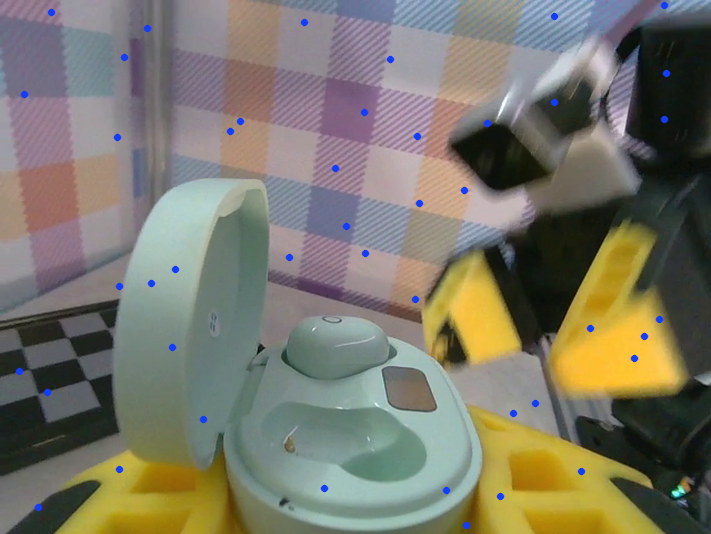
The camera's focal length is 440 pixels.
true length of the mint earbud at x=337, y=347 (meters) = 0.02
